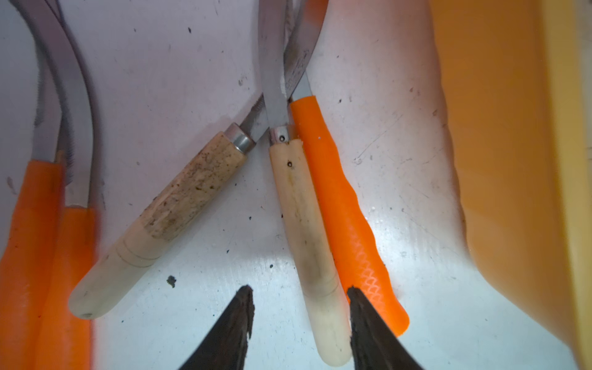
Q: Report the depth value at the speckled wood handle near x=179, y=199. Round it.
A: 11 cm
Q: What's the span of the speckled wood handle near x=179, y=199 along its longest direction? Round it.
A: 14 cm
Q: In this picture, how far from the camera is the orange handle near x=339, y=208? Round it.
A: 12 cm
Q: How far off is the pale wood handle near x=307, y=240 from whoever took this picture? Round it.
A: 11 cm
